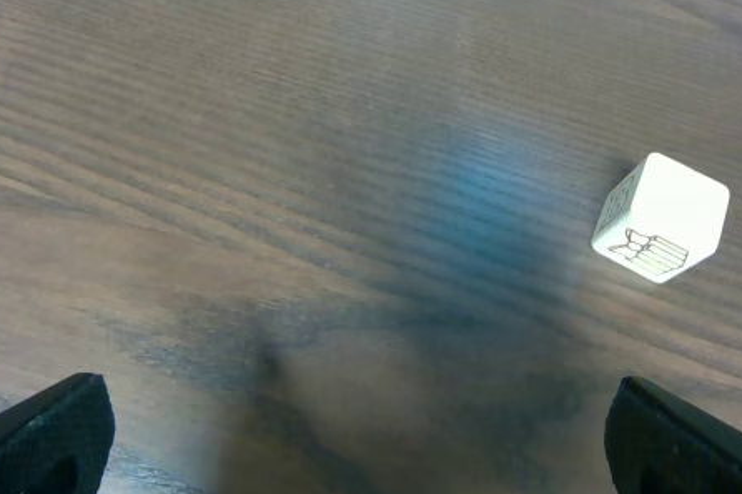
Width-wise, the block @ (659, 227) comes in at 4.0 cm.
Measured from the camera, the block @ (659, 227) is 18.0 cm away.
